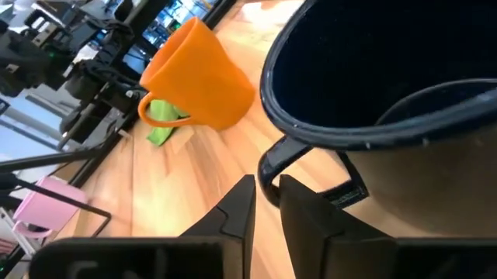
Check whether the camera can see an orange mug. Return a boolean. true
